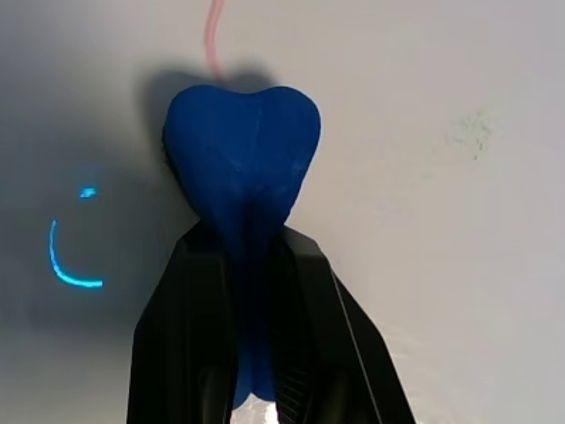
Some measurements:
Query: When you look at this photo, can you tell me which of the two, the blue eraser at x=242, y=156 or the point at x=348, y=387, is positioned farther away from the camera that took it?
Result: Between the blue eraser at x=242, y=156 and the point at x=348, y=387, the greater distance from the camera belongs to the blue eraser at x=242, y=156.
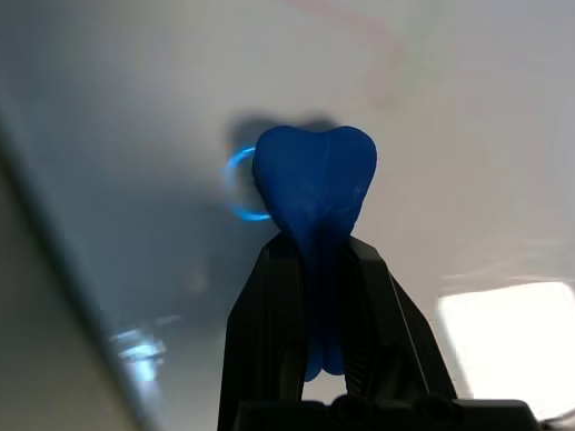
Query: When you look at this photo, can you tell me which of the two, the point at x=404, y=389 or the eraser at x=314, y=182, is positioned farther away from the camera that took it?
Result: Between the point at x=404, y=389 and the eraser at x=314, y=182, the greater distance from the camera belongs to the eraser at x=314, y=182.
